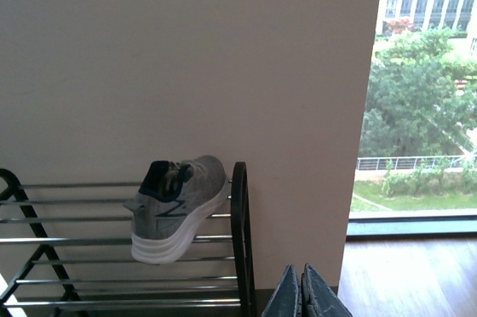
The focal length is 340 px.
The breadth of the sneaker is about 0.11 metres.
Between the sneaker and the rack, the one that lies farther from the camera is the rack.
